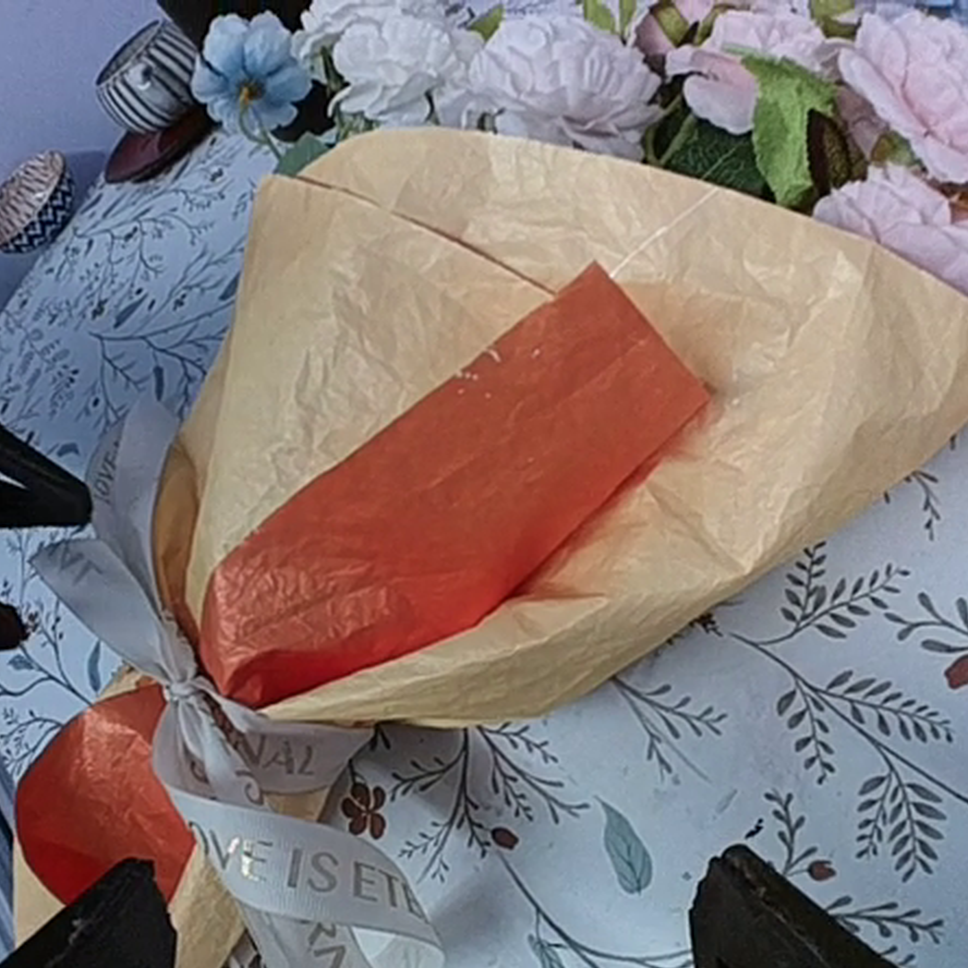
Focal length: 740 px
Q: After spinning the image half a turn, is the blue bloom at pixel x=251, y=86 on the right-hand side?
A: Yes.
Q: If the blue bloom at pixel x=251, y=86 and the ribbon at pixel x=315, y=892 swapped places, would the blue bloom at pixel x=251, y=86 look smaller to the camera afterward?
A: No.
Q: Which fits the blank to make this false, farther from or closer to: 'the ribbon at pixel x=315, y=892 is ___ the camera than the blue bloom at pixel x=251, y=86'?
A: Farther from.
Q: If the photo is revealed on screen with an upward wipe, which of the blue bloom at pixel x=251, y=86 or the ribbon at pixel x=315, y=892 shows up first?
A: The ribbon.
